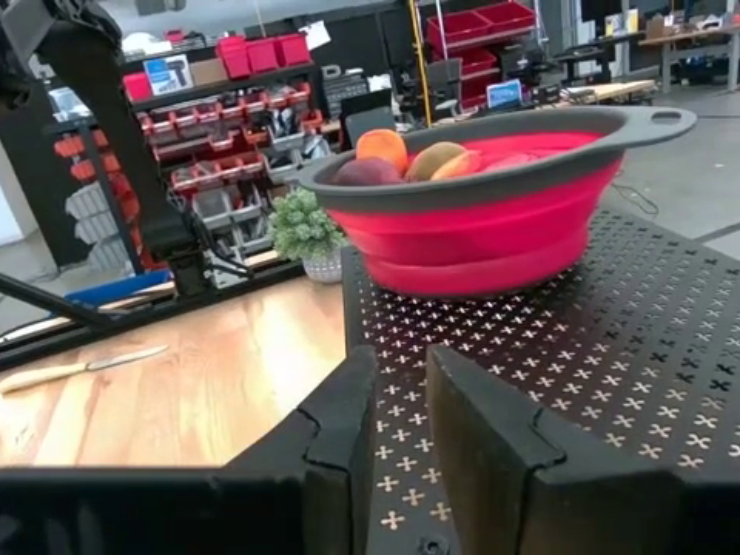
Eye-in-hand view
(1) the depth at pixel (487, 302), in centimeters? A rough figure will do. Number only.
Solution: 29
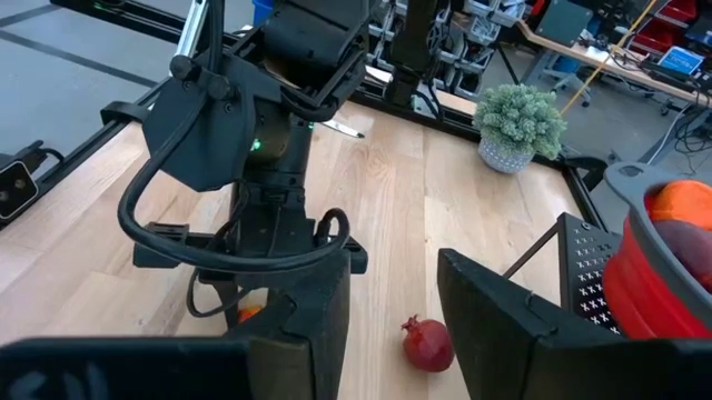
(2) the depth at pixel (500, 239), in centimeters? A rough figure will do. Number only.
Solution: 52
